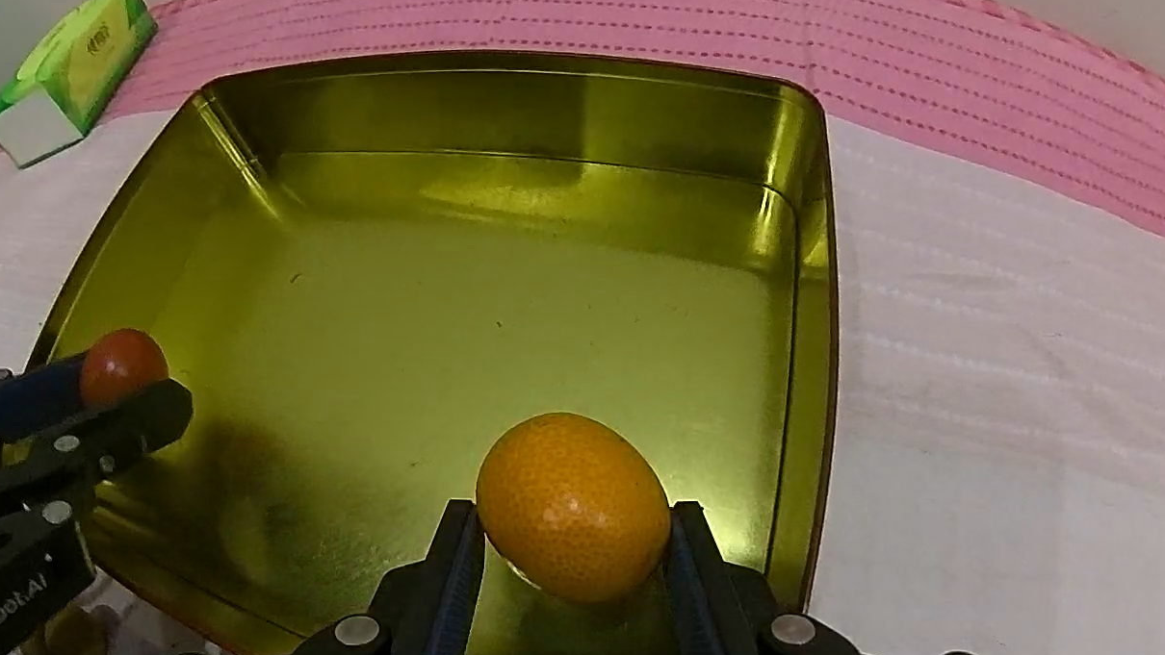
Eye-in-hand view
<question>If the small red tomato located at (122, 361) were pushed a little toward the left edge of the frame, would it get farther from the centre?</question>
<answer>Yes</answer>
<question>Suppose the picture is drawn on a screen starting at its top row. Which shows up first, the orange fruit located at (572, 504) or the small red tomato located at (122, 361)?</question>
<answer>The small red tomato</answer>
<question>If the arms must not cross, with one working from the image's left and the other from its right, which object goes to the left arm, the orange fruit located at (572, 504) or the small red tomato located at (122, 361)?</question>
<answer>The small red tomato</answer>
